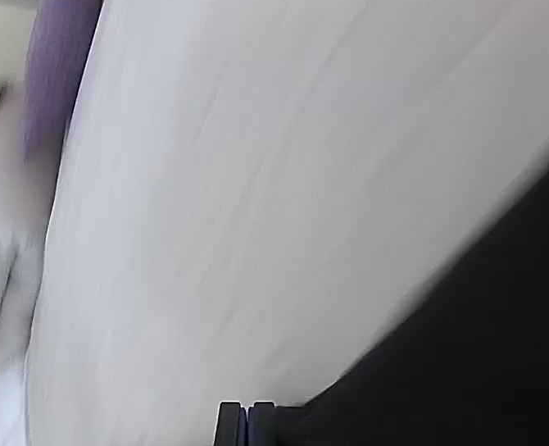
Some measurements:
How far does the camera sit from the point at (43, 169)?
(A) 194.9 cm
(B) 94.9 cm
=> (B) 94.9 cm
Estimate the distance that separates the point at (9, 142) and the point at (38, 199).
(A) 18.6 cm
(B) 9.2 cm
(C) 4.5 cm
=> (A) 18.6 cm
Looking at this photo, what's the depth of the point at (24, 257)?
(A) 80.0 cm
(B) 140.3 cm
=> (A) 80.0 cm
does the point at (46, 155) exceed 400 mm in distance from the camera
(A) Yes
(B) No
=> (A) Yes
